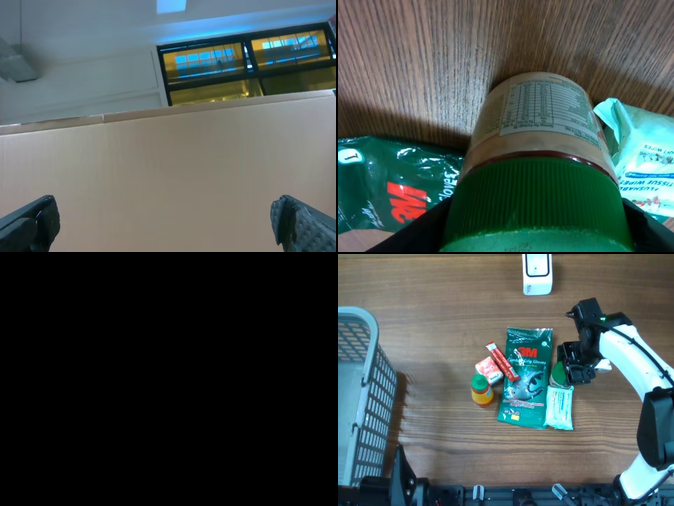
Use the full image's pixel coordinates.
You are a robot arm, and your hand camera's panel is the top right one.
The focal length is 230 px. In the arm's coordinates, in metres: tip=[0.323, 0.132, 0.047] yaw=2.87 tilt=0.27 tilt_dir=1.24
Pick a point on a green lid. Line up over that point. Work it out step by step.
Green lid: at (538, 203)
Going straight down, the gripper lands at: (538, 118)
Error right in the picture ≈ 0.000 m
Error up in the picture ≈ 0.032 m (measured in the arm's xy plane; from this camera angle, the point appears below the landing spot)
Picture right, in the arm's axes = (cos(yaw), sin(yaw)) = (cos(2.87), sin(2.87)) = (-0.963, 0.268)
Picture up, in the arm's axes = (-sin(yaw), cos(yaw)) = (-0.268, -0.963)
Move = error right × picture right + error up × picture up = 0.000 × (-0.963, 0.268) + 0.032 × (-0.268, -0.963) = (-0.009, -0.031) m
New position = tip + move = (0.323, 0.132) + (-0.009, -0.031) = (0.314, 0.101) m
Distance to move = √((-0.009)² + (-0.031)²) = 0.032 m
Lined up before moving (within 0.02 m)? 0.032 ≥ 0.02, so no
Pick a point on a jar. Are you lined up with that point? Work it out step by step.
Jar: at (535, 119)
Going straight down, the gripper lands at: (538, 118)
Error right in the picture ≈ -0.001 m
Error up in the picture ≈ 0.035 m
Picture right, in the arm's axes = (cos(yaw), sin(yaw)) = (cos(2.87), sin(2.87)) = (-0.963, 0.268)
Picture up, in the arm's axes = (-sin(yaw), cos(yaw)) = (-0.268, -0.963)
Move = error right × picture right + error up × picture up = -0.001 × (-0.963, 0.268) + 0.035 × (-0.268, -0.963) = (-0.008, -0.034) m
New position = tip + move = (0.323, 0.132) + (-0.008, -0.034) = (0.315, 0.098) m
Distance to move = √((-0.008)² + (-0.034)²) = 0.035 m
Lined up (within 0.02 m)? 0.035 ≥ 0.02, so no
